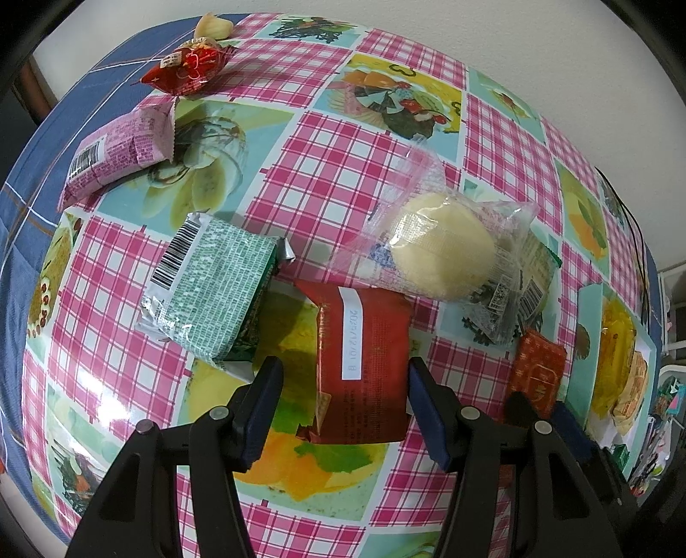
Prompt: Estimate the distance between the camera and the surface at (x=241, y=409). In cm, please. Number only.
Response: 7.5

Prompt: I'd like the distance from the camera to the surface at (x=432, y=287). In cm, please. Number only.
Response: 11.8

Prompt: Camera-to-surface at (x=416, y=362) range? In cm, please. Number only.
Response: 11.1

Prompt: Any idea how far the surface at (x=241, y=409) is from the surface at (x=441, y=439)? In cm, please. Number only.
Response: 6.4

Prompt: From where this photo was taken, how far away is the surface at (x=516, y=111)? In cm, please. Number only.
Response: 20.4

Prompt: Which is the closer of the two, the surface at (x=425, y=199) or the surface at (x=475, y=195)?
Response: surface at (x=425, y=199)

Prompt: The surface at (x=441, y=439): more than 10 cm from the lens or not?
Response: no

